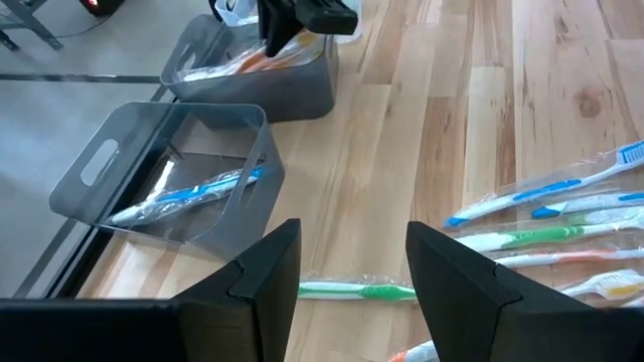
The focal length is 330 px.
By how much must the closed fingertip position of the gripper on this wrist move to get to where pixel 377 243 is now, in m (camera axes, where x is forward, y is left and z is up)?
(0.181, -0.038, -0.034)

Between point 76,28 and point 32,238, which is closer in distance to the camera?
point 32,238

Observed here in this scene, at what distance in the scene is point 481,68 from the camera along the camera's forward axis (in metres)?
0.376

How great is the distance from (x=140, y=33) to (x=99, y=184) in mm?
2872

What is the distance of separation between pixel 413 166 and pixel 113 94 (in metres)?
2.499

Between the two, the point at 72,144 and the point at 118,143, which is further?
the point at 72,144

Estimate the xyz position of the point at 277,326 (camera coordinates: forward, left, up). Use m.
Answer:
(0.078, 0.011, -0.034)

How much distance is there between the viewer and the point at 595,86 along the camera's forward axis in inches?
12.88

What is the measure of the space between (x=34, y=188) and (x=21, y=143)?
533 mm

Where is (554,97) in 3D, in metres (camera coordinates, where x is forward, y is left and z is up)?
(0.332, -0.237, 0.090)

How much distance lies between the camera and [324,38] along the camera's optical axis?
0.350 meters

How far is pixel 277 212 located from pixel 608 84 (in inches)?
14.11

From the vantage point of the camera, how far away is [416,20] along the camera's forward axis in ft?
1.483

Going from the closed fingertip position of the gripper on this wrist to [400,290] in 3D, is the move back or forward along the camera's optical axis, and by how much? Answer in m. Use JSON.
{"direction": "forward", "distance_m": 0.150}

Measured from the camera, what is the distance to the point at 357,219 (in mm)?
308

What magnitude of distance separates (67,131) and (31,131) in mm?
345

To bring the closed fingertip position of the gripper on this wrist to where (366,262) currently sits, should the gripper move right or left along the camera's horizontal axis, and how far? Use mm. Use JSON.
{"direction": "right", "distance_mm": 27}

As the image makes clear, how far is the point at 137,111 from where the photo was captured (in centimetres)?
36.7

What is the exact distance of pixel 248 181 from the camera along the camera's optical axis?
0.280 m

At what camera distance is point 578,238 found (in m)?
0.253

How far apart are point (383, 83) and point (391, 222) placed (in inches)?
7.38

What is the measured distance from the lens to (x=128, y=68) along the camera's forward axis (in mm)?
2348

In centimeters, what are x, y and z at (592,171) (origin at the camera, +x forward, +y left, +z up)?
(28.0, -23.3, 1.1)

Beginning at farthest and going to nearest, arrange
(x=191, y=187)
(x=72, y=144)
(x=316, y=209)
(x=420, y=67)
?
(x=72, y=144), (x=420, y=67), (x=191, y=187), (x=316, y=209)

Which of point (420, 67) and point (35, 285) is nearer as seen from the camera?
point (420, 67)

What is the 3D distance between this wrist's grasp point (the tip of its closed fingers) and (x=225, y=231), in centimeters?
17.8

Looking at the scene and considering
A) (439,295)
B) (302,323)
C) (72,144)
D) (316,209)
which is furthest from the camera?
(72,144)
